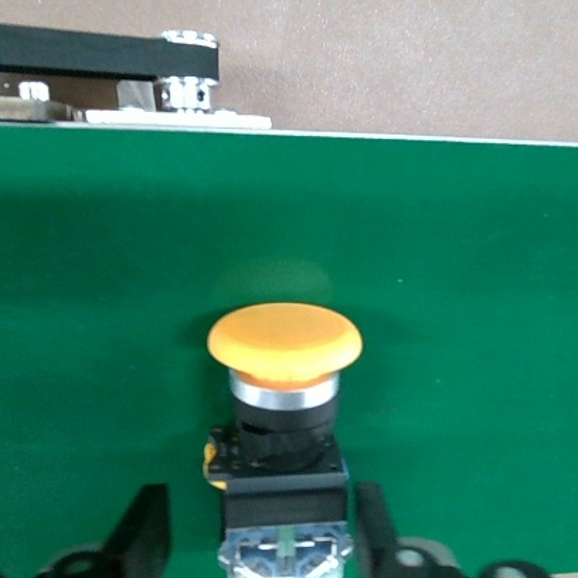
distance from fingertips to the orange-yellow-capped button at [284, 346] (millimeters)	58
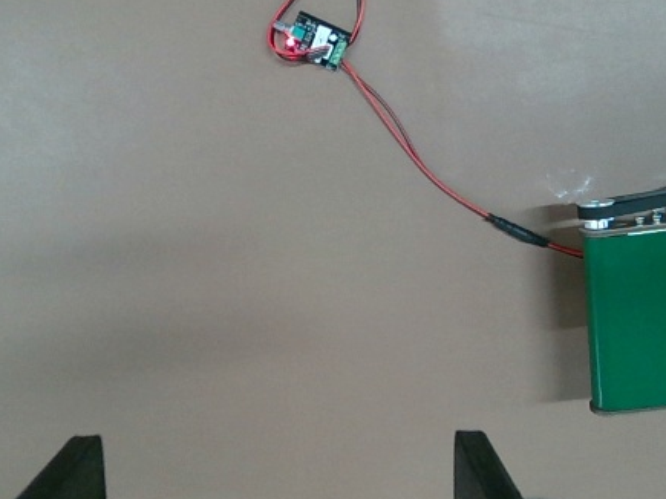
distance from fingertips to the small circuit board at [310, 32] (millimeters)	410
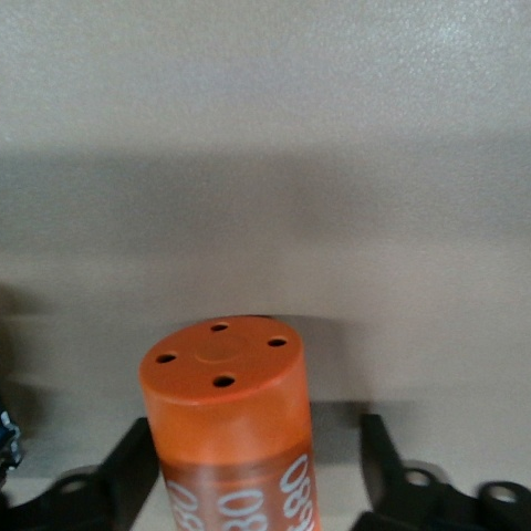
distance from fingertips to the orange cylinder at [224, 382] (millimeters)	65
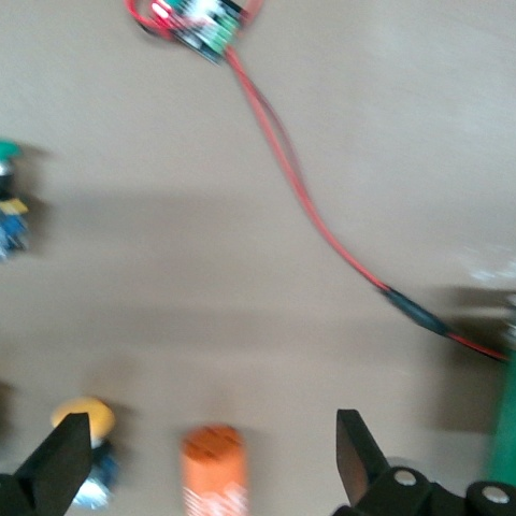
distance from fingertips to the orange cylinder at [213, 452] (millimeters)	160
